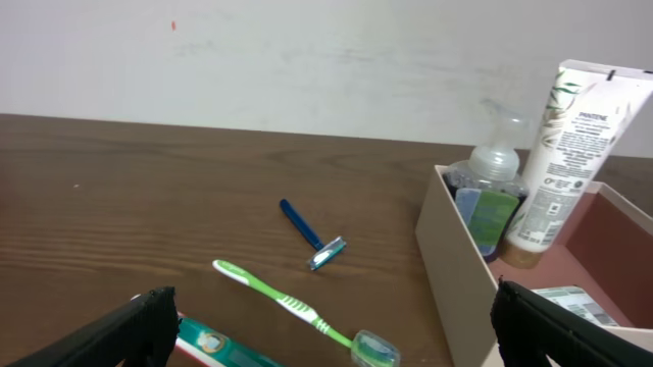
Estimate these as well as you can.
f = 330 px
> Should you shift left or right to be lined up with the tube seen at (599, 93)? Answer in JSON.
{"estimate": "right"}
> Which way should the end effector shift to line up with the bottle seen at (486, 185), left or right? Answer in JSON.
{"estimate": "right"}
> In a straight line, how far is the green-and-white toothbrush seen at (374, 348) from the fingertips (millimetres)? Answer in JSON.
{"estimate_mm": 173}
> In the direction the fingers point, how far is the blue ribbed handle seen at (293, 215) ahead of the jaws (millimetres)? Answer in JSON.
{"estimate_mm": 260}
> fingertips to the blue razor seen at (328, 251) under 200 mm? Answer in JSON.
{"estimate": false}
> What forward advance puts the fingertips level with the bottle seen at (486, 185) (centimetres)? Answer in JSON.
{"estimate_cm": 20}
